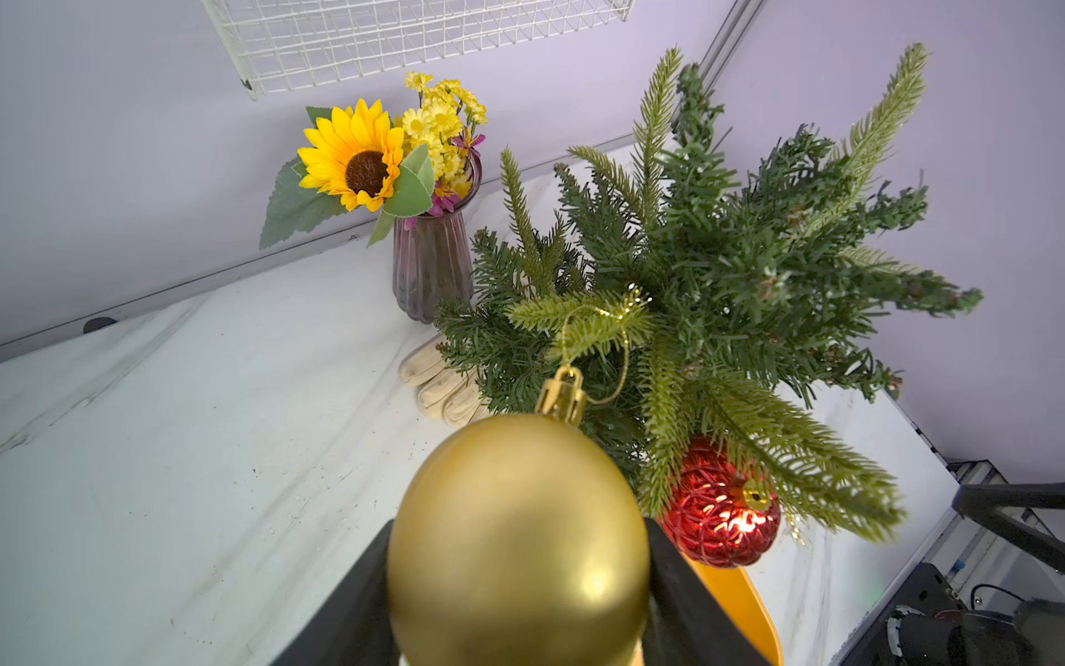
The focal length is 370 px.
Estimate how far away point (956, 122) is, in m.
0.46
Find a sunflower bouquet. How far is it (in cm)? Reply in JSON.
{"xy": [401, 170], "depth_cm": 26.0}
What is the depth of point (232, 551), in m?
0.37
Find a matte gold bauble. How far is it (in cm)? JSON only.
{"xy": [519, 560], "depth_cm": 6.3}
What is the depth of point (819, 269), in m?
0.14
